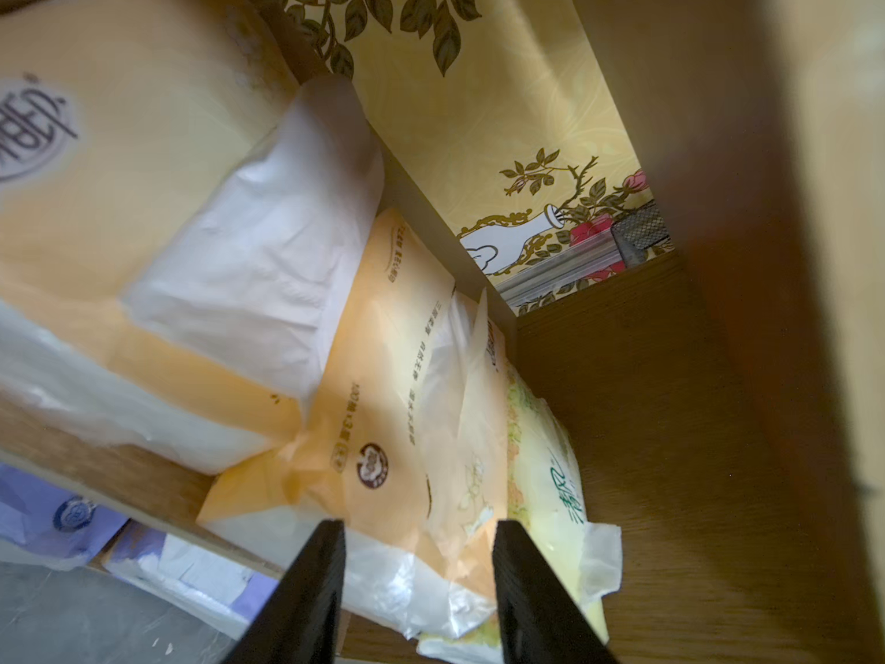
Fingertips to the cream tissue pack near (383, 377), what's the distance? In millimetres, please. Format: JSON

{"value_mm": 45}

